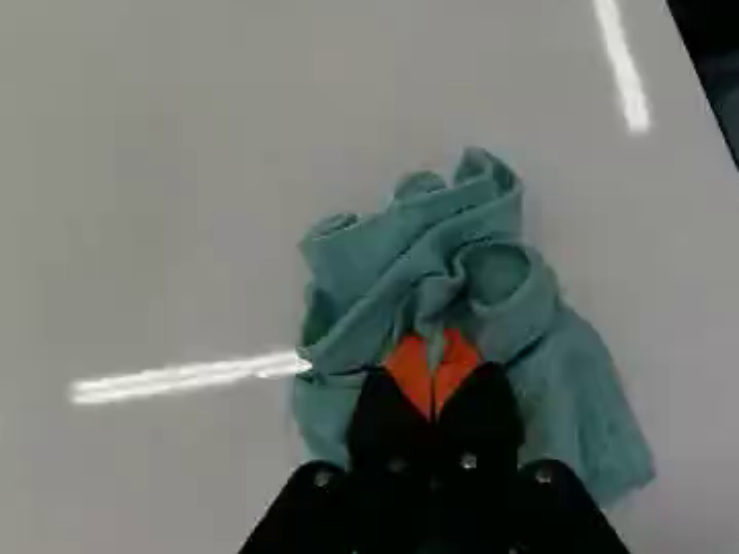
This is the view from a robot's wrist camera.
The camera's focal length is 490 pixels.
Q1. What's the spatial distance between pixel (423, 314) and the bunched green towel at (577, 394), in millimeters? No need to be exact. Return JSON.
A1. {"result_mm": 70}

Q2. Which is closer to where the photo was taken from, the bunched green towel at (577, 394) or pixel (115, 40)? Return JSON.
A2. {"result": "bunched green towel at (577, 394)"}

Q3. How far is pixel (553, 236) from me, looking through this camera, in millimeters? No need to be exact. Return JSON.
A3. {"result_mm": 235}

